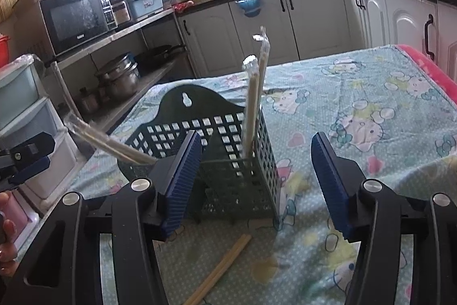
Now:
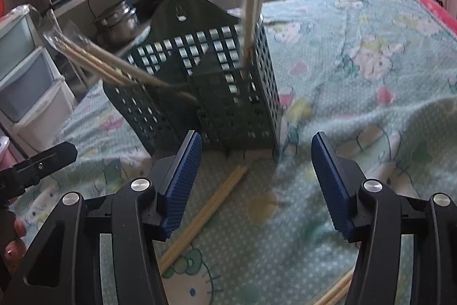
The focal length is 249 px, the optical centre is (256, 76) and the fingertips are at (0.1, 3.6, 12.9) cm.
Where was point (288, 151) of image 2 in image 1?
[287, 221]
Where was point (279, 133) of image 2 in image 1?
[279, 204]
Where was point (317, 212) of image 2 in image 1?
[312, 272]
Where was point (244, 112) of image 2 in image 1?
[247, 191]
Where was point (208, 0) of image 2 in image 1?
[212, 88]
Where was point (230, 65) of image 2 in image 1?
[234, 147]
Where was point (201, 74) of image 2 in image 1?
[208, 162]
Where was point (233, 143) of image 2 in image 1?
[238, 214]
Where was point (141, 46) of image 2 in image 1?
[150, 125]
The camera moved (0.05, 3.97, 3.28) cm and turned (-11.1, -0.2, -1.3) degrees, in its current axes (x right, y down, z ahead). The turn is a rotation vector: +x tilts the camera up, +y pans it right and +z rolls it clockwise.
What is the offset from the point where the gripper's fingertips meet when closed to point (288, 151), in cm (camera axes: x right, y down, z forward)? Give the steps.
Match in image 1: (287, 221)
Lens distortion: too large to triangulate
Depth by eye: about 24.2 cm
Right of the camera: about 3.2 cm
Down from the camera: about 7.6 cm
From the fingertips = (right, down, depth) - fingertips = (3.2, 7.6, 24.2) - (0.1, 3.6, 12.9) = (3.1, 4.0, 11.3) cm
If I closed now, would that point be between the fingertips? no
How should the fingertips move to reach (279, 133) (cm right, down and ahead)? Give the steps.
Match in image 1: (279, 204)
Lens distortion: too large to triangulate
Depth by eye: about 26.2 cm
Right of the camera: about 2.5 cm
Down from the camera: about 6.2 cm
From the fingertips = (right, down, depth) - fingertips = (2.5, 6.2, 26.2) - (0.1, 3.6, 12.9) = (2.4, 2.6, 13.3) cm
If I closed now, would that point be between the fingertips? no
